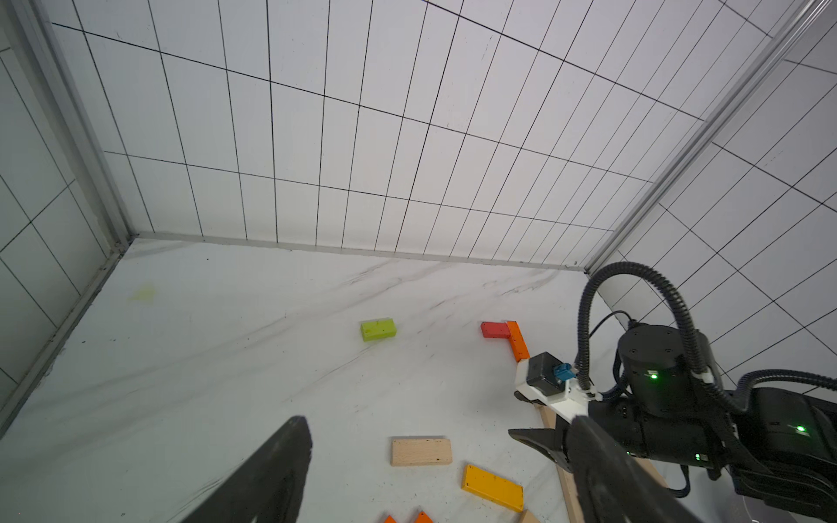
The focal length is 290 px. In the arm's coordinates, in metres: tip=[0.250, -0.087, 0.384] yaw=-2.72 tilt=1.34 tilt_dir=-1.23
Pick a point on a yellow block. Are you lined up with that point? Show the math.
Yellow block: pixel (495, 489)
Going straight down, the gripper lands: below the picture
Offset right in the picture ≈ 0.215 m
Offset up in the picture ≈ 0.080 m
Picture right, in the arm's axes = (cos(yaw), sin(yaw)) = (cos(-2.72), sin(-2.72)) = (-0.912, -0.409)
Picture up, in the arm's axes = (-sin(yaw), cos(yaw)) = (0.409, -0.912)
Move = offset right × picture right + offset up × picture up = 0.215 × (-0.912, -0.409) + 0.080 × (0.409, -0.912) = (-0.163, -0.161) m
New position = tip + move = (0.250, -0.087) + (-0.163, -0.161) = (0.087, -0.248) m
Length of the move = √((-0.163)² + (-0.161)²) = 0.229 m
Lined up (within 0.02 m)? 0.229 ≥ 0.02, so no
